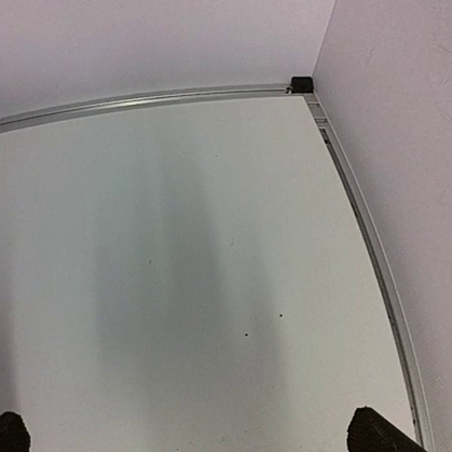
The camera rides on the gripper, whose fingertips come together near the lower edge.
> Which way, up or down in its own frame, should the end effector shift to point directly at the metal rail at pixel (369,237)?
down
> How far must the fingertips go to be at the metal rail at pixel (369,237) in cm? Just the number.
33.6
